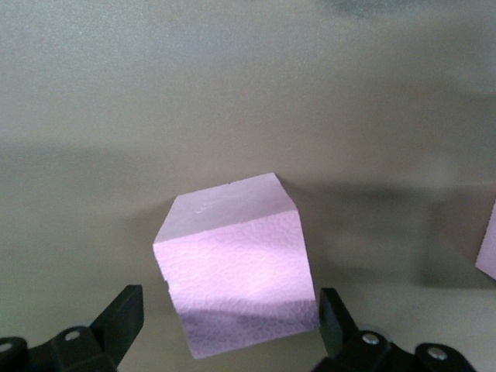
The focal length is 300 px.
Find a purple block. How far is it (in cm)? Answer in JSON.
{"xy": [229, 244], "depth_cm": 11.7}
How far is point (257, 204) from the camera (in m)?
0.131
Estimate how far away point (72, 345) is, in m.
0.098
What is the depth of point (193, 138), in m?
0.167
